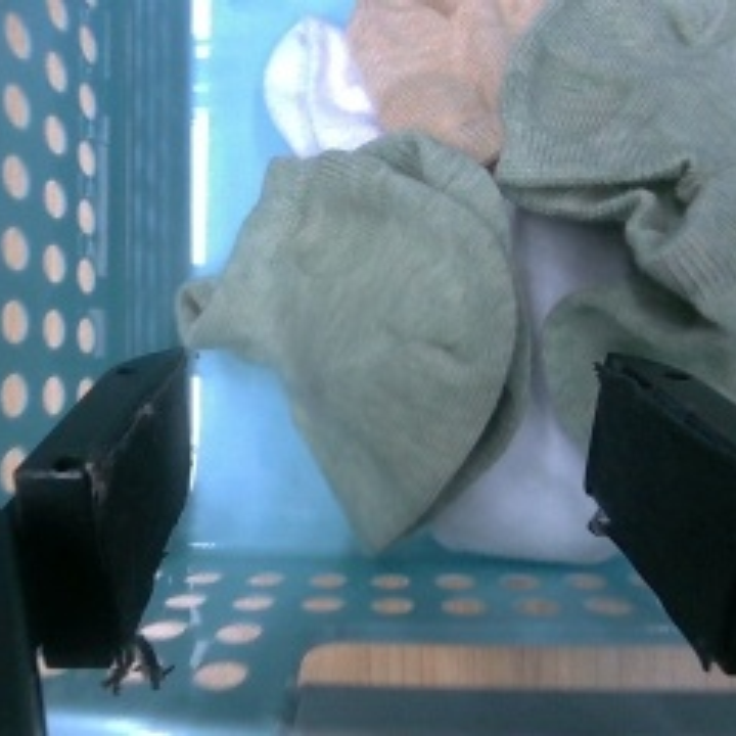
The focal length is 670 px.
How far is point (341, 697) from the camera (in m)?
0.108
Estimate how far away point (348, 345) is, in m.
0.129
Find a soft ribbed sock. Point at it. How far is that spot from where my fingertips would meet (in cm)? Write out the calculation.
Where the fingertips would meet: pixel (376, 406), depth ≈ 11.2 cm
Soft ribbed sock: pixel (360, 299), depth ≈ 12.9 cm
Forward = object depth - fingertip depth = 12.9 - 11.2 = 1.7 cm
Right of the fingertips ≈ -0.2 cm
Down from the fingertips ≈ -2.0 cm
Total distance = √(forward² + right² + down²) = √(1.7² + (-0.2)² + (-2.0)²) = 2.6 cm
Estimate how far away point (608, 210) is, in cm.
12.5
